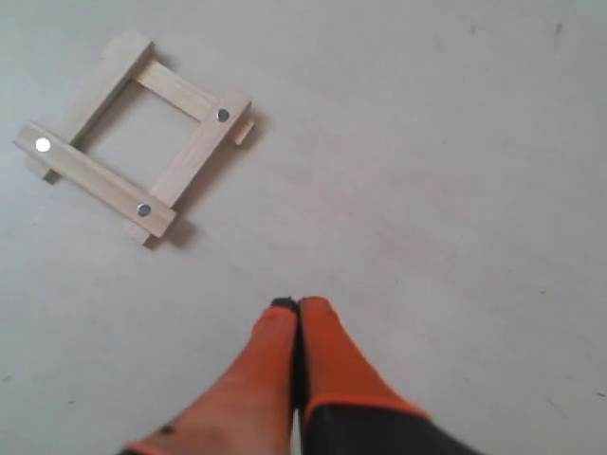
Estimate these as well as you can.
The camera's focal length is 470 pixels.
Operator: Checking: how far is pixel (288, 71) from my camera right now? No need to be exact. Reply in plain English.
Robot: Pixel (288, 71) has a depth from the camera of 32 cm.
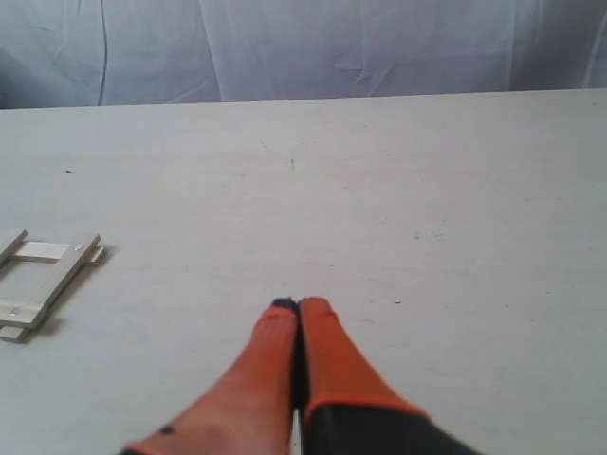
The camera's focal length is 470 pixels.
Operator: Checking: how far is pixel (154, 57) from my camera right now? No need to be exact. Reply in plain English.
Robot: Pixel (154, 57) has a depth from the camera of 79 cm.
